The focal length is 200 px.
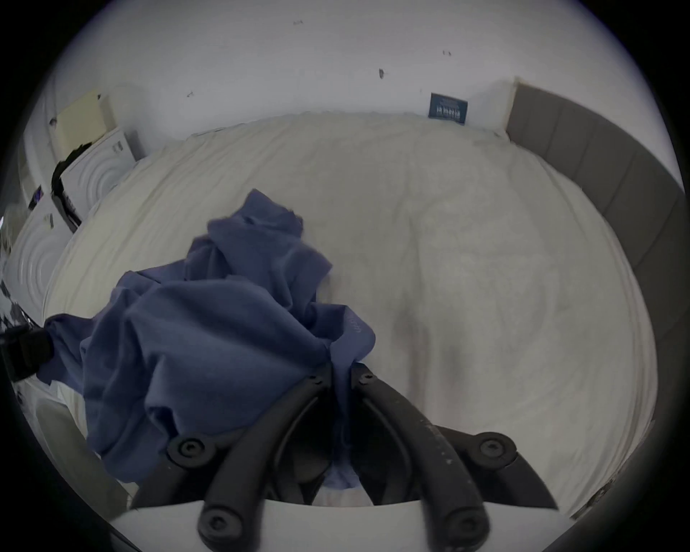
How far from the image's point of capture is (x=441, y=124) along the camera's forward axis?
0.548 metres

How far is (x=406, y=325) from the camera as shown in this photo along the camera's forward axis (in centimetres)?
15.1

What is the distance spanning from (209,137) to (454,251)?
92.6 centimetres

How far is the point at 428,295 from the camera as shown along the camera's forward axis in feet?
0.537

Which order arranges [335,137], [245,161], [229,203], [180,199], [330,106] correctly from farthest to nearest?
[330,106], [335,137], [245,161], [180,199], [229,203]

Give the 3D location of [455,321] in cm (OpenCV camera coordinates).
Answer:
(9.1, 3.7, 15.0)

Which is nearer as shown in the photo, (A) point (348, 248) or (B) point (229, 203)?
(A) point (348, 248)

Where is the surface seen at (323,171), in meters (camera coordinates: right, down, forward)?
(-0.032, -0.157, 0.278)

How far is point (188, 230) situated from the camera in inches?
8.67

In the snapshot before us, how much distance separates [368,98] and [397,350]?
984 mm

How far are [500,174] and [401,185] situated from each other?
24.3cm

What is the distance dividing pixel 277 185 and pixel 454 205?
0.793ft

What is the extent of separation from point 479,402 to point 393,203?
8.75 inches

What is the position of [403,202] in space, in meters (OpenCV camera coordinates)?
(0.071, -0.091, 0.232)

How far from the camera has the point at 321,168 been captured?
0.935ft

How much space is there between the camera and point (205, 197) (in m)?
0.262

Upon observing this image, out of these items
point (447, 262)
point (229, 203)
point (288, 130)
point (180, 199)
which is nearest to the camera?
point (447, 262)

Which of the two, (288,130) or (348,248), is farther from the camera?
(288,130)

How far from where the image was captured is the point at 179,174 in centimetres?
34.5

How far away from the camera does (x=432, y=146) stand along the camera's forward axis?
353 mm

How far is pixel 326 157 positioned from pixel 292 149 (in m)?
0.094

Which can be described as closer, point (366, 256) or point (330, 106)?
point (366, 256)

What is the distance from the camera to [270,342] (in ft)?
0.426
